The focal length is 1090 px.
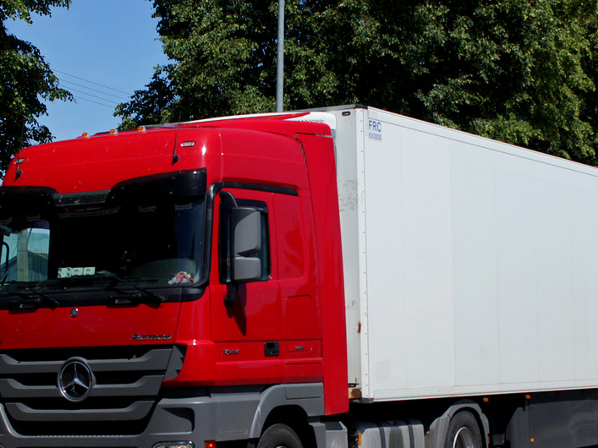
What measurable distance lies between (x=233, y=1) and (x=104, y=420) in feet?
54.7

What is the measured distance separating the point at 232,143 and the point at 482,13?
50.7 feet

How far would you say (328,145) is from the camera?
1020 centimetres

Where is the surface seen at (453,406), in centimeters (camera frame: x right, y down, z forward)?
(163, 192, 1148)

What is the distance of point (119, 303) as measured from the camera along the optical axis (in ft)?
28.0

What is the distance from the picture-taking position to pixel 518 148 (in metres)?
12.7

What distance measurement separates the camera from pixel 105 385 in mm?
8582

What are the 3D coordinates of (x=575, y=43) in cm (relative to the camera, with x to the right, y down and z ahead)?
(723, -472, 2854)

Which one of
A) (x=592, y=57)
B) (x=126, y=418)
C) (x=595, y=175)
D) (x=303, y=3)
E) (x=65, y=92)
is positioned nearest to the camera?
(x=126, y=418)

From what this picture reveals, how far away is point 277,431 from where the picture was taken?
914cm

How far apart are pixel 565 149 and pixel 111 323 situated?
70.5 feet

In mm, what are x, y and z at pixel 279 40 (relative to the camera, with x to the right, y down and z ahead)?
(-360, -3382, 20182)

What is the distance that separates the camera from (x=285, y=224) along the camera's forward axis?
30.8 feet

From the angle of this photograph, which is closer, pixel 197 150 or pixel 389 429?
pixel 197 150

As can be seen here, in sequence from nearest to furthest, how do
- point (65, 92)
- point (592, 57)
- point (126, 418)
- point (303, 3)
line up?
point (126, 418), point (65, 92), point (303, 3), point (592, 57)

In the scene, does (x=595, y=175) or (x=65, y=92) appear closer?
(x=595, y=175)

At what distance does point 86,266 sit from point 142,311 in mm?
752

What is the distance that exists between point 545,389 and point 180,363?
598 centimetres

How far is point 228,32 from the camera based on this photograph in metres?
23.1

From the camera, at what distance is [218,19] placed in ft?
76.5

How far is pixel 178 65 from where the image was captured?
908 inches

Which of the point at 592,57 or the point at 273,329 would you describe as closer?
the point at 273,329

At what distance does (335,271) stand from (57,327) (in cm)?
257
